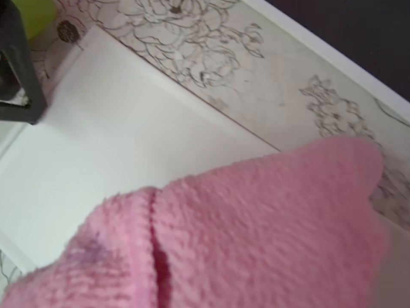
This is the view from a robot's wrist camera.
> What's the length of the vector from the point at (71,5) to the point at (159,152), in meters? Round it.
Roughly 0.14m.
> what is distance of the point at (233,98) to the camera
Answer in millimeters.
194mm or so.
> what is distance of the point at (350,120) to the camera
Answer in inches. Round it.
Maybe 7in.
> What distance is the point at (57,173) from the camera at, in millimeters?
184mm, roughly.
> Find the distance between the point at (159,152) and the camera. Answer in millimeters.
About 186mm.
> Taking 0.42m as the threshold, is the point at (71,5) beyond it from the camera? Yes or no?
no
